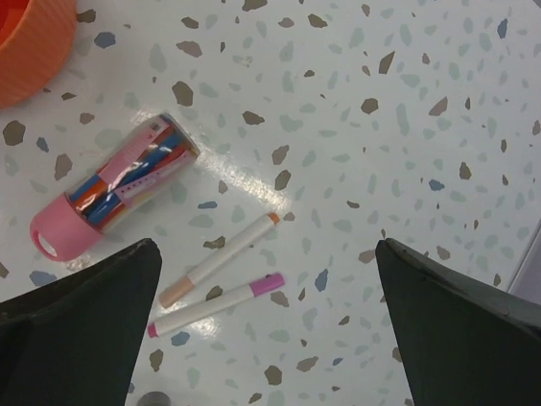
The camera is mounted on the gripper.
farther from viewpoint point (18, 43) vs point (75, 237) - Point (75, 237)
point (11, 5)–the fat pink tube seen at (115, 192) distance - 14.0cm
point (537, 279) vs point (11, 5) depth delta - 21.0cm
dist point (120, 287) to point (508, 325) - 9.7cm
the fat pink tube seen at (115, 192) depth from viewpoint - 26.5cm
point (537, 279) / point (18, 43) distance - 55.7cm
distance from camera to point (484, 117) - 39.8cm
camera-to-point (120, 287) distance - 11.0cm
